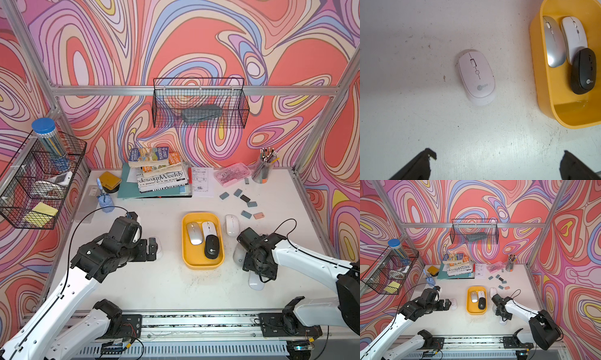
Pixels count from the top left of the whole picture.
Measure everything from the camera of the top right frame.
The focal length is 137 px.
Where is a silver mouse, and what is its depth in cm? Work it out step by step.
Pixel: (554, 43)
Edge pixels: (552, 18), (558, 66)
Apparent size = √((558 − 552)² + (66 − 18)²) = 48 px
Actual size ≈ 10.1 cm
Distance = focal length × actual size / apparent size = 137 × 10.1 / 48 = 28.8 cm
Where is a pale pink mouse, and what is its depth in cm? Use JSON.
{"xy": [476, 77], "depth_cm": 24.7}
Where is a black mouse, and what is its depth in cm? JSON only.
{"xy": [583, 70], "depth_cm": 29.3}
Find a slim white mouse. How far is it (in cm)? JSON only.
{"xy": [573, 37], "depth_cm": 30.6}
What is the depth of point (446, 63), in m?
0.264
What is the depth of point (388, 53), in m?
0.241
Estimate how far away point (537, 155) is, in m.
0.292
